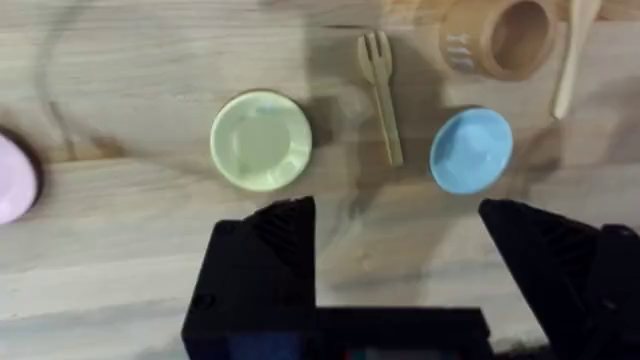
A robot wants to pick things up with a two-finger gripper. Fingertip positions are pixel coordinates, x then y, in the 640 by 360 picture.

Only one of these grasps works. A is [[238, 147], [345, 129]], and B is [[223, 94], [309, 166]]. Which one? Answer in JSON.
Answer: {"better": "B", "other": "slips"}

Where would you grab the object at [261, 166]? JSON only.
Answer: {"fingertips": [[204, 149], [315, 131]]}

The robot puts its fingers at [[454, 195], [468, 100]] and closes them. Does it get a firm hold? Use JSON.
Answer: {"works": true}

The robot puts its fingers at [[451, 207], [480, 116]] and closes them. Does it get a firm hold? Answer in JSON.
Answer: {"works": false, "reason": "finger_hits_object"}

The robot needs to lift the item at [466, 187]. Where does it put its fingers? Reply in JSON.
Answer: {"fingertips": [[439, 191], [494, 105]]}

